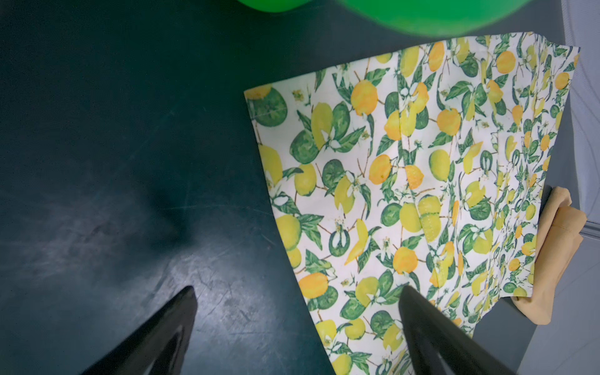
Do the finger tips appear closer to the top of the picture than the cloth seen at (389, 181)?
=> No.
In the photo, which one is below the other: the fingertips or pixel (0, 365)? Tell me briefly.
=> In the photo, pixel (0, 365) is below the fingertips.
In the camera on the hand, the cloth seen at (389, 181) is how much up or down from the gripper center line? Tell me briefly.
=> Go 1.2 cm up.
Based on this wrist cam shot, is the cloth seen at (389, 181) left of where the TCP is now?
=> No
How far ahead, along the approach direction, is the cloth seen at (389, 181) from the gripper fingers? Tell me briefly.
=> Still 9.2 cm.
